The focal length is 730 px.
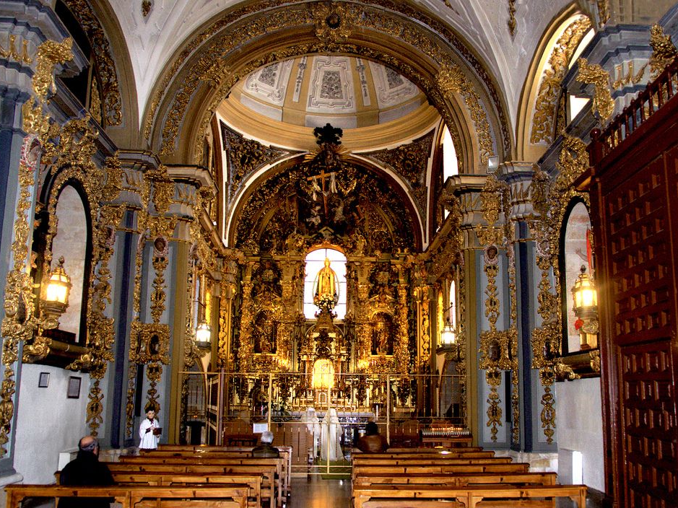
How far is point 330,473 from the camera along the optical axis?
1500 centimetres

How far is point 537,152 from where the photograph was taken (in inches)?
543

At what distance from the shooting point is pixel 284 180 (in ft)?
79.8

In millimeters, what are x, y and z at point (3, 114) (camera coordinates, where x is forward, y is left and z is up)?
(8129, 3717, 1547)

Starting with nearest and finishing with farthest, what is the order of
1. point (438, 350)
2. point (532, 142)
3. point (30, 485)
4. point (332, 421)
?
1. point (30, 485)
2. point (532, 142)
3. point (332, 421)
4. point (438, 350)

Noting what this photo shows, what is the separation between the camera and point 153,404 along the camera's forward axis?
13940 mm

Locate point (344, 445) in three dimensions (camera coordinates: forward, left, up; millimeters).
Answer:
(19718, -157, -5176)

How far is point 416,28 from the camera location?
15350 millimetres

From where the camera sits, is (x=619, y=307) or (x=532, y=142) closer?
(x=619, y=307)

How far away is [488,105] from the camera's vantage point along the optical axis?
15.0 metres

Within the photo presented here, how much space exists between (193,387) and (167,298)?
476 cm

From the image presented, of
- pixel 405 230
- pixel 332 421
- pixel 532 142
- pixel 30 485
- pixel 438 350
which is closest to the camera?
pixel 30 485

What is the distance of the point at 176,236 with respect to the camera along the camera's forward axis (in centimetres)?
1511

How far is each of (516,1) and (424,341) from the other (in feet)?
40.7

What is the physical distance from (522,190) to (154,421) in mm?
7937

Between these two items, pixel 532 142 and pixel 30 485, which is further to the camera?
pixel 532 142

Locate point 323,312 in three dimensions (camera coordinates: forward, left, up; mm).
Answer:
(24382, 505, -1940)

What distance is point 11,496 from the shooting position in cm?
730

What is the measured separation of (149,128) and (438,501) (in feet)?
32.3

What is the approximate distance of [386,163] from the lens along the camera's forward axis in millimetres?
23578

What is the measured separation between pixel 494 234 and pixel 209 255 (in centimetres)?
841

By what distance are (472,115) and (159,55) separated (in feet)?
21.0

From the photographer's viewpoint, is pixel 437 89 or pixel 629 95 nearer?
pixel 629 95
